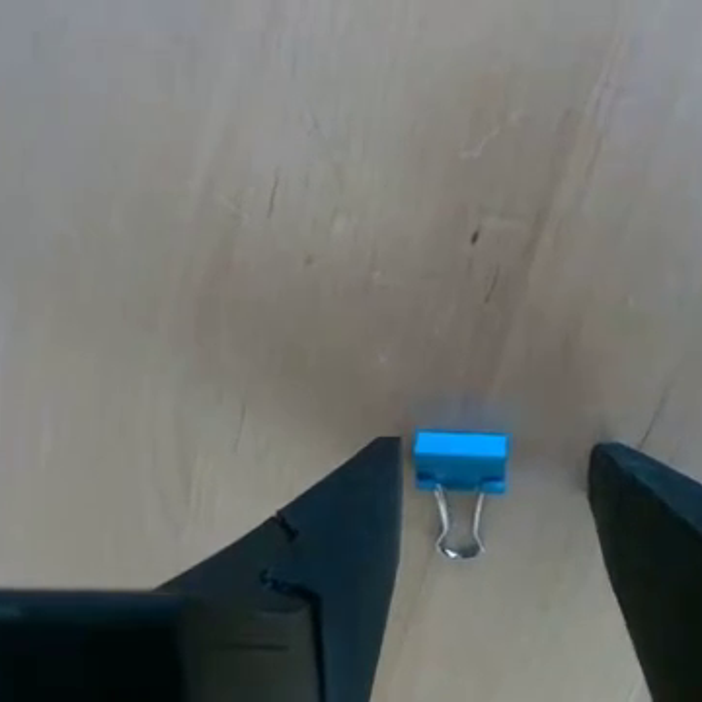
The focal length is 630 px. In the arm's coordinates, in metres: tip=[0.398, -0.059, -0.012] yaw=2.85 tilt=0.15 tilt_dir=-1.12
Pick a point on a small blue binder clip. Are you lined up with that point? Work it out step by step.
Small blue binder clip: at (463, 465)
Spot straight below the gripper: (483, 467)
Gap right in the picture ≈ -0.003 m
Gap up in the picture ≈ 0.003 m
Picture right, in the arm's axes = (cos(yaw), sin(yaw)) = (cos(2.85), sin(2.85)) = (-0.958, 0.287)
Picture up, in the arm's axes = (-sin(yaw), cos(yaw)) = (-0.287, -0.958)
Move = gap right × picture right + gap up × picture up = -0.003 × (-0.958, 0.287) + 0.003 × (-0.287, -0.958) = (0.002, -0.004) m
Target = tip + move = (0.398, -0.059) + (0.002, -0.004) = (0.400, -0.063) m
Length of the move = √(0.002² + (-0.004)²) = 0.004 m
Lined up (within 0.02 m)? 0.004 < 0.02, so yes
